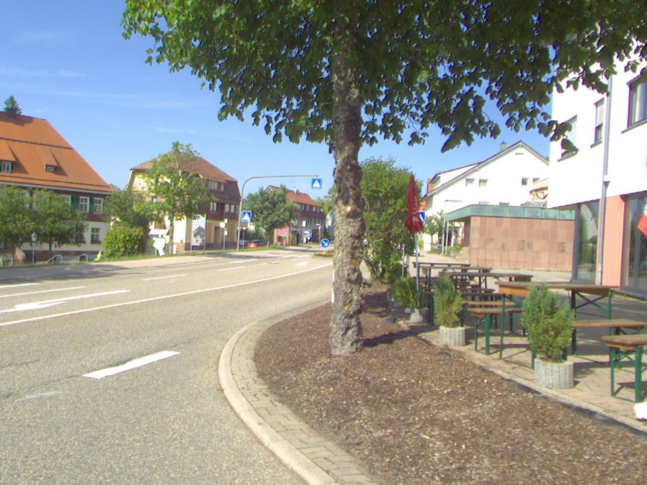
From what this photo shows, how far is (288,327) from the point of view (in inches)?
353

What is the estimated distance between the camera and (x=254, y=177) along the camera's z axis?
146 ft

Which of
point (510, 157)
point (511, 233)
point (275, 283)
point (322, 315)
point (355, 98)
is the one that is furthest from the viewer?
point (510, 157)

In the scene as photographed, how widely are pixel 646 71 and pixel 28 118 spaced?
236ft

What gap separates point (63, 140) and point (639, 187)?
66944 millimetres

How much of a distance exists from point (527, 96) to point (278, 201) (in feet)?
155

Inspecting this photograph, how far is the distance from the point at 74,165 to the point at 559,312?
69.7 m

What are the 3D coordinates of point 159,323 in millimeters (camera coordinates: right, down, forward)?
(-2862, 1366, 9537)

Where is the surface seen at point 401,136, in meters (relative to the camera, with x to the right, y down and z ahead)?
(1.09, -1.46, 8.19)

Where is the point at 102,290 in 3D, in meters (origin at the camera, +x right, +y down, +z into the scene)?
(-5.79, 1.22, 14.07)

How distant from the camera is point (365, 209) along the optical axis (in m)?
6.51

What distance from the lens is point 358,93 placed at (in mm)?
6574

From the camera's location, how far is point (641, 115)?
1629cm

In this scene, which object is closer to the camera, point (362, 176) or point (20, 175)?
point (362, 176)

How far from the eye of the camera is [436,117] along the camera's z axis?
842 centimetres

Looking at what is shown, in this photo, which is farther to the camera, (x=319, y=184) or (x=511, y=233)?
(x=319, y=184)

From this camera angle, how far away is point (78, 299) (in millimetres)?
12180

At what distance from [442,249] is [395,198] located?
51.9m

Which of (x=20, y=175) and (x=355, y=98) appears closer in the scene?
(x=355, y=98)

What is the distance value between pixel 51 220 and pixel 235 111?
49.1 m

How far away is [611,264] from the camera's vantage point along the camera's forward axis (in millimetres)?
16534

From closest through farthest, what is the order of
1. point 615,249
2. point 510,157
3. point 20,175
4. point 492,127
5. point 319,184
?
point 492,127
point 615,249
point 319,184
point 20,175
point 510,157

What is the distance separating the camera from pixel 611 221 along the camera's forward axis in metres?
16.6
